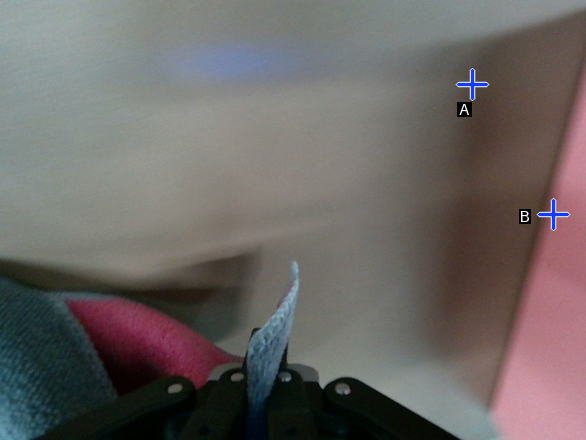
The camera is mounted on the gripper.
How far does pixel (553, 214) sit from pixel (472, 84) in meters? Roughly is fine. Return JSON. {"estimate_m": 0.08}
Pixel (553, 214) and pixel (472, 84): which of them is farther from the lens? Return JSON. {"estimate": "pixel (553, 214)"}
